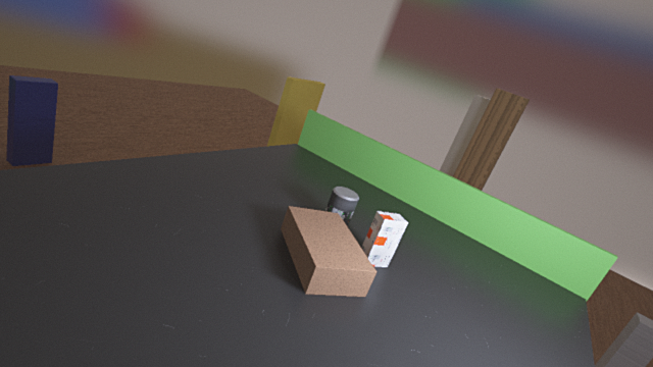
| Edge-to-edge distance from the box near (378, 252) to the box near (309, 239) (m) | 0.047 |
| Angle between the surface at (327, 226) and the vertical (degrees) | 90 |
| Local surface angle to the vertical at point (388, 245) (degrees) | 0 |
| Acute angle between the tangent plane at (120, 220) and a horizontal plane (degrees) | 0 |
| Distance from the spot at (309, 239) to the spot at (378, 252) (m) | 0.195 |
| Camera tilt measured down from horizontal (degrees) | 20 |
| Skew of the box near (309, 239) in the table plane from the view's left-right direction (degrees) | 71 |
